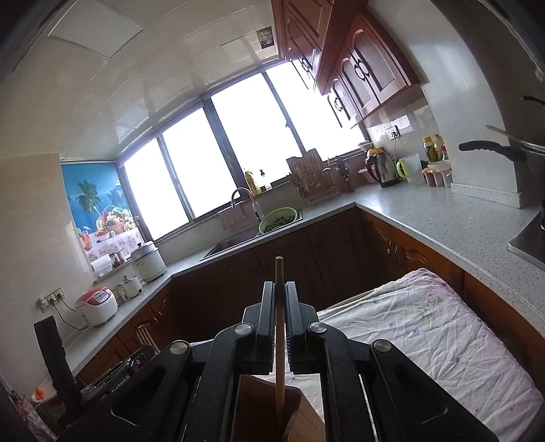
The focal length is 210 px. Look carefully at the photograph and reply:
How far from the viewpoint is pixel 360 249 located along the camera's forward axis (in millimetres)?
1280

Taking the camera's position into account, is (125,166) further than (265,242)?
Yes

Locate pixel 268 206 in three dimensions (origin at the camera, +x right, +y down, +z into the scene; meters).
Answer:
(-0.070, -0.233, 1.807)

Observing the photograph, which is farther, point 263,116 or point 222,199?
point 222,199

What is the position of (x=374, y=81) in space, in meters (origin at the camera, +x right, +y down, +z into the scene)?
(0.469, -0.735, 0.735)

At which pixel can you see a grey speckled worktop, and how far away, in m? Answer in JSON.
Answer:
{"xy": [439, 217], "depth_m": 0.525}

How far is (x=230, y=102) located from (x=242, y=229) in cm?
132.3

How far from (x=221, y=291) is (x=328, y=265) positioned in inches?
30.73

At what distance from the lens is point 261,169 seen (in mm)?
1823

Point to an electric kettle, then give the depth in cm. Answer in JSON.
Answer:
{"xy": [383, 169], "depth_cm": 118.8}

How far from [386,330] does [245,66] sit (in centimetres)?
226.3

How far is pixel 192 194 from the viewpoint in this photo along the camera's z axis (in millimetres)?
2091

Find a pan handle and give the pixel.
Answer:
(491, 146)

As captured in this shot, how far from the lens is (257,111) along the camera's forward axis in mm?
1817

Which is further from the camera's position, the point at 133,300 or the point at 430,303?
the point at 133,300

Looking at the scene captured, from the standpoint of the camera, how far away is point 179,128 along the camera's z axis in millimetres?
1911

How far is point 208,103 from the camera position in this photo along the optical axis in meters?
1.802

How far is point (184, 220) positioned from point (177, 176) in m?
0.490

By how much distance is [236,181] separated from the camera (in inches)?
78.28

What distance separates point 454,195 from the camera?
59.9 cm
